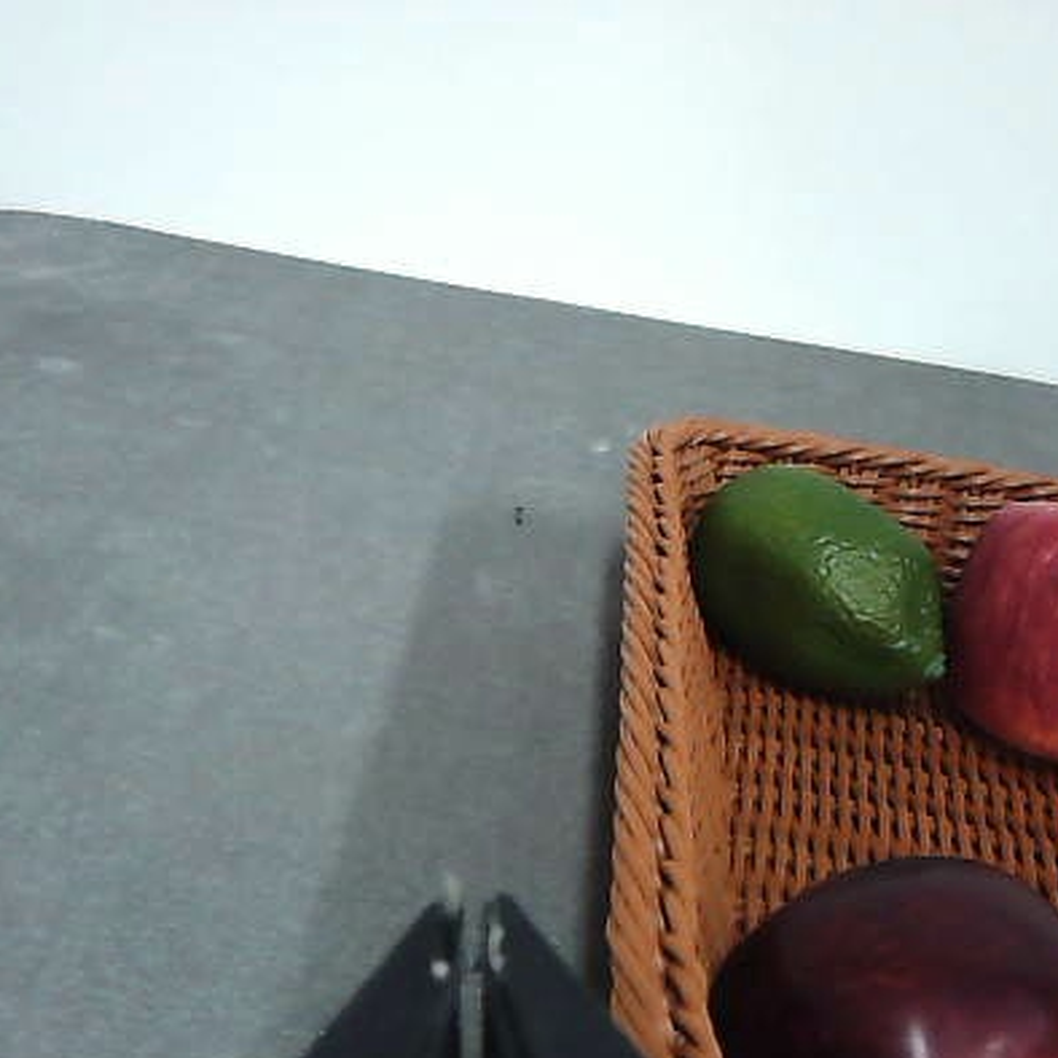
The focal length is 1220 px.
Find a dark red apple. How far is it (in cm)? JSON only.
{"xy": [922, 1027], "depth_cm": 19.3}
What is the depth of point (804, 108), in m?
0.644
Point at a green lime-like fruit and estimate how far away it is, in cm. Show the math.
Location: (814, 584)
Edges: (704, 515), (944, 667)
Size in the image = sqrt((944 - 704)^2 + (667 - 515)^2) = 284 px
Physical size: about 8.1 cm
Depth = focal length * physical size / size in the image = 1220 * 8.1 / 284 = 34.8 cm
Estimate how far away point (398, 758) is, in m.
0.335
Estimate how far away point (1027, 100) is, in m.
0.632
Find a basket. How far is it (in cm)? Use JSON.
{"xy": [755, 785], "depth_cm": 32.6}
